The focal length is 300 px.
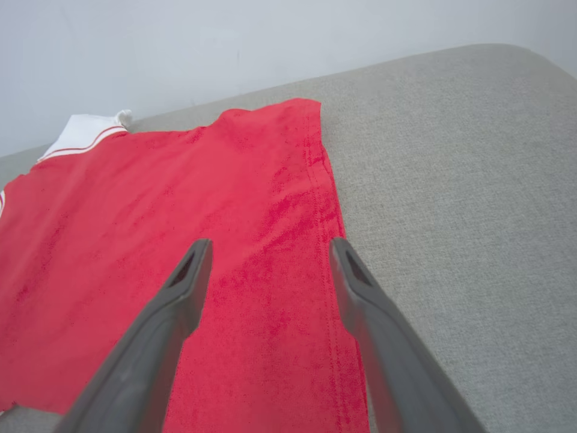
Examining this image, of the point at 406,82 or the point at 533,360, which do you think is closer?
the point at 533,360

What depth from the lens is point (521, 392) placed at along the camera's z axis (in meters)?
0.17

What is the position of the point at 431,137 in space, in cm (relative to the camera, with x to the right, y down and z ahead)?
(13.9, -7.7, 28.9)

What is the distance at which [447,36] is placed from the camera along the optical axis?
524 mm

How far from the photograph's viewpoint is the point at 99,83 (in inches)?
21.49

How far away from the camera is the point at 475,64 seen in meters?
0.37

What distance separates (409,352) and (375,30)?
581 millimetres

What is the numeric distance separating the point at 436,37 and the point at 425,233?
1.548 feet

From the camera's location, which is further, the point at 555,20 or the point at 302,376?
the point at 555,20

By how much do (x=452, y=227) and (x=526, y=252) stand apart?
0.05 meters

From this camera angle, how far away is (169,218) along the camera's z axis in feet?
0.90

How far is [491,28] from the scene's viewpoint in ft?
1.69

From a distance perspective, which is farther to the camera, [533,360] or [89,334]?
[89,334]

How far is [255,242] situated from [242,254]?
1.4 cm

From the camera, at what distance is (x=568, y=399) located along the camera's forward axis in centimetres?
16.8

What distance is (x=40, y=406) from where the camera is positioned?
202 millimetres

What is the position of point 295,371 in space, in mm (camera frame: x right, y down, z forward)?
(4, 100, 190)

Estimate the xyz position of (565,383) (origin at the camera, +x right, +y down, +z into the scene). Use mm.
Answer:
(165, 100, 172)

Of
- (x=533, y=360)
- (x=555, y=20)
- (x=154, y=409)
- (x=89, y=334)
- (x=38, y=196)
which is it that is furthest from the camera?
(x=555, y=20)

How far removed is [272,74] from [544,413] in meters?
0.58

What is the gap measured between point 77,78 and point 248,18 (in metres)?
0.34

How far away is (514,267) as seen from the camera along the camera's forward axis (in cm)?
20.7

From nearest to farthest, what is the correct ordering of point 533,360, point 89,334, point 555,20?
point 533,360 → point 89,334 → point 555,20
